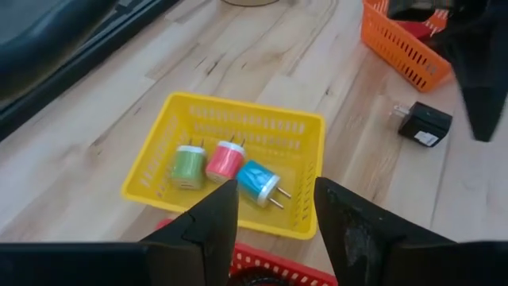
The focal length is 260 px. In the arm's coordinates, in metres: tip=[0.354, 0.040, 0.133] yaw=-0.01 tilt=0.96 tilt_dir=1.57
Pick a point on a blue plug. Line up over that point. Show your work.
Blue plug: pixel (259, 182)
Spot straight below the gripper: (269, 259)
Gap right in the image ≈ -0.008 m
Gap up in the image ≈ 0.059 m
Image right, in the arm's axes = (cos(yaw), sin(yaw)) = (cos(-0.01), sin(-0.01)) = (1.000, -0.010)
Image up, in the arm's axes = (-sin(yaw), cos(yaw)) = (0.010, 1.000)
Move = gap right × image right + gap up × image up = -0.008 × (1.000, -0.010) + 0.059 × (0.010, 1.000) = (-0.007, 0.059) m
Goal = tip + move = (0.354, 0.040) + (-0.007, 0.059) = (0.347, 0.099) m
Distance to move = √((-0.007)² + 0.059²) = 0.059 m
Already lined up (within 0.02 m)? 0.059 ≥ 0.02, so no
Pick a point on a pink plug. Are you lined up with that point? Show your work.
Pink plug: pixel (225, 160)
Spot straight below the gripper: (269, 259)
Gap right in the image ≈ -0.041 m
Gap up in the image ≈ 0.082 m
Image right, in the arm's axes = (cos(yaw), sin(yaw)) = (cos(-0.01), sin(-0.01)) = (1.000, -0.010)
Image up, in the arm's axes = (-sin(yaw), cos(yaw)) = (0.010, 1.000)
Move = gap right × image right + gap up × image up = -0.041 × (1.000, -0.010) + 0.082 × (0.010, 1.000) = (-0.040, 0.082) m
Goal = tip + move = (0.354, 0.040) + (-0.040, 0.082) = (0.314, 0.122) m
Distance to move = √((-0.040)² + 0.082²) = 0.091 m
Lined up (within 0.02 m)? 0.091 ≥ 0.02, so no
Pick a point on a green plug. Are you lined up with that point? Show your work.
Green plug: pixel (188, 168)
Spot straight below the gripper: (269, 259)
Gap right in the image ≈ -0.074 m
Gap up in the image ≈ 0.072 m
Image right, in the arm's axes = (cos(yaw), sin(yaw)) = (cos(-0.01), sin(-0.01)) = (1.000, -0.010)
Image up, in the arm's axes = (-sin(yaw), cos(yaw)) = (0.010, 1.000)
Move = gap right × image right + gap up × image up = -0.074 × (1.000, -0.010) + 0.072 × (0.010, 1.000) = (-0.073, 0.073) m
Goal = tip + move = (0.354, 0.040) + (-0.073, 0.073) = (0.281, 0.113) m
Distance to move = √((-0.073)² + 0.073²) = 0.103 m
Lined up (within 0.02 m)? 0.103 ≥ 0.02, so no
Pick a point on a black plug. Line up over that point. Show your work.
Black plug: pixel (425, 125)
Spot straight below the gripper: (269, 259)
Gap right in the image ≈ 0.165 m
Gap up in the image ≈ 0.122 m
Image right, in the arm's axes = (cos(yaw), sin(yaw)) = (cos(-0.01), sin(-0.01)) = (1.000, -0.010)
Image up, in the arm's axes = (-sin(yaw), cos(yaw)) = (0.010, 1.000)
Move = gap right × image right + gap up × image up = 0.165 × (1.000, -0.010) + 0.122 × (0.010, 1.000) = (0.166, 0.120) m
Goal = tip + move = (0.354, 0.040) + (0.166, 0.120) = (0.520, 0.160) m
Distance to move = √(0.166² + 0.120²) = 0.205 m
Already lined up (within 0.02 m)? 0.205 ≥ 0.02, so no
